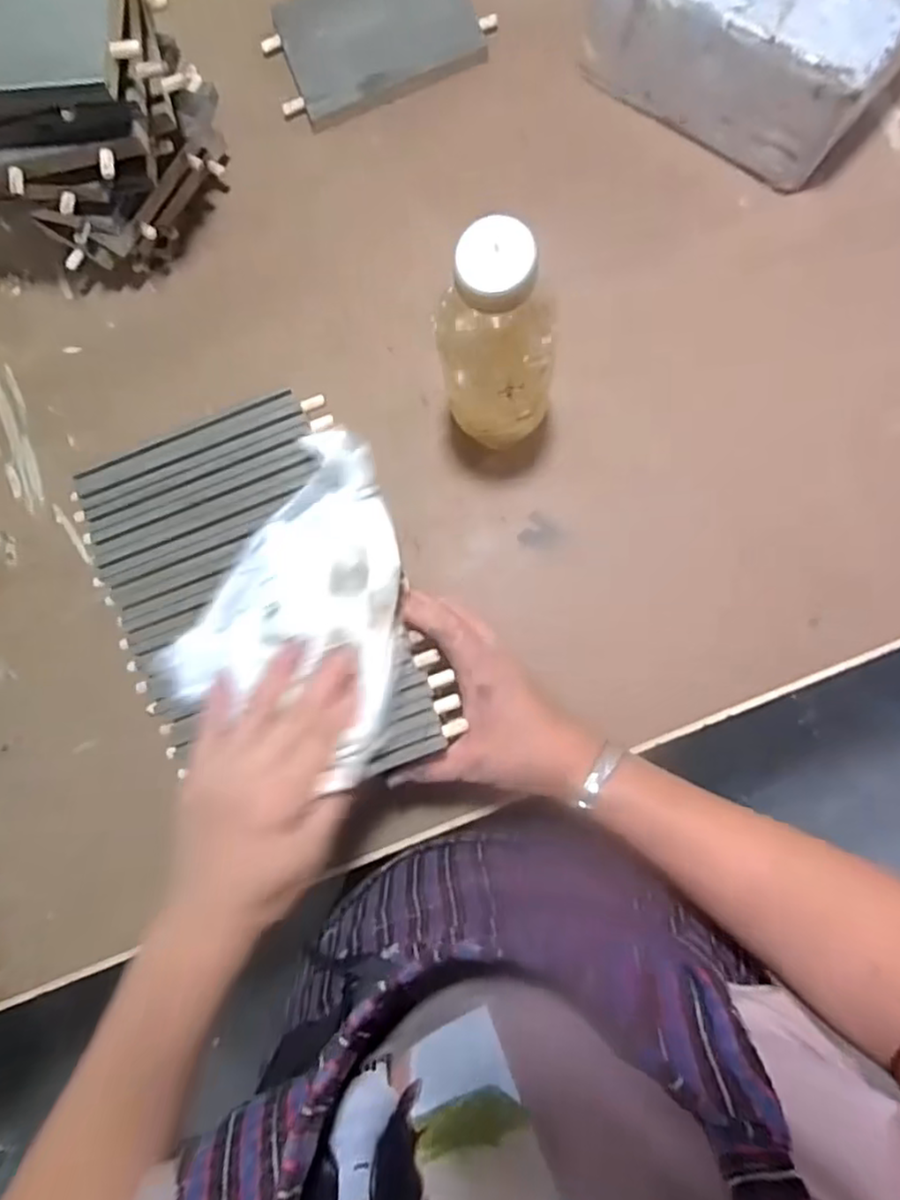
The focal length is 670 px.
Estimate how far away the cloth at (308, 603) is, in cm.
39.3
